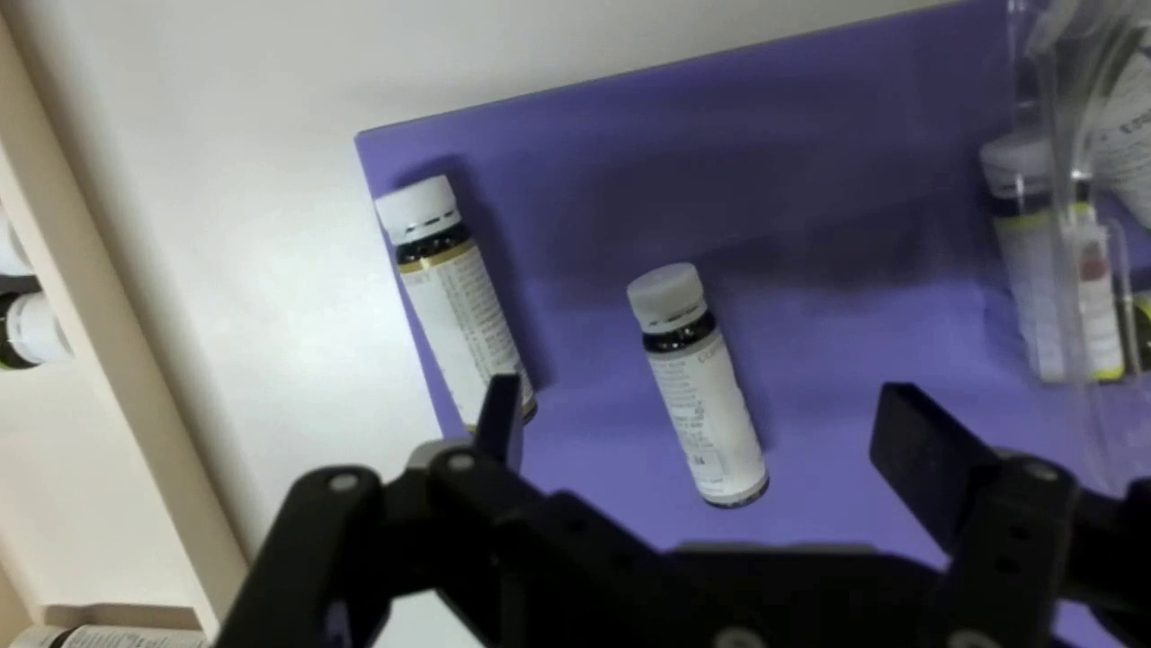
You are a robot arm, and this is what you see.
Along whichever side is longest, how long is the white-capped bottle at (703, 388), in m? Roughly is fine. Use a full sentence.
The actual length of the white-capped bottle at (703, 388) is close to 0.08 metres.
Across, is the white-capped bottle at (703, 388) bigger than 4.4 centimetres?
no
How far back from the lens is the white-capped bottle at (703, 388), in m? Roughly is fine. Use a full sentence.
The white-capped bottle at (703, 388) appears at a camera distance of 0.20 metres.
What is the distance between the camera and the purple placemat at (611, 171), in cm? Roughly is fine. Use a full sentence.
The purple placemat at (611, 171) has a depth from the camera of 20 centimetres.
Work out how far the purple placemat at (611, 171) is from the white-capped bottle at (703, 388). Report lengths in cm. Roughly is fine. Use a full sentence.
Going straight from the purple placemat at (611, 171) to the white-capped bottle at (703, 388) covers 7 centimetres.
